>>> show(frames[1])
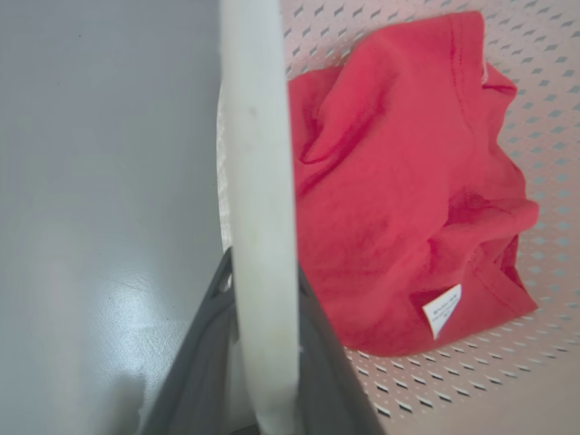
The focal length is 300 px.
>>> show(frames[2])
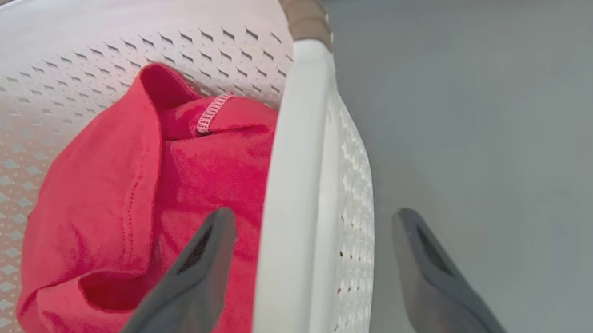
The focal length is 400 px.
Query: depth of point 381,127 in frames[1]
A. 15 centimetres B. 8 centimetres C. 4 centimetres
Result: A
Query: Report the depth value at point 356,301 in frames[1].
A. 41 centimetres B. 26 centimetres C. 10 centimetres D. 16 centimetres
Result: D
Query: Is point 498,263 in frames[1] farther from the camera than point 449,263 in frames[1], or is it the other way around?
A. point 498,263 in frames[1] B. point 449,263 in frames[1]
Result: A
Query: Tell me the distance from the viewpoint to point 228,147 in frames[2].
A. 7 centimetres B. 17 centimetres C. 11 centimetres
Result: B
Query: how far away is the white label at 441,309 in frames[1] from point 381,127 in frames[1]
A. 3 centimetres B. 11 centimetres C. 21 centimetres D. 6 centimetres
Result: B
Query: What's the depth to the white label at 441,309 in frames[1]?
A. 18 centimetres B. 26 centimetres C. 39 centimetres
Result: A
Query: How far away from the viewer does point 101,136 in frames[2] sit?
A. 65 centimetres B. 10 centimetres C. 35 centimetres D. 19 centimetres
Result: D
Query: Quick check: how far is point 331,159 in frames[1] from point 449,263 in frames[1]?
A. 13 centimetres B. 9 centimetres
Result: B
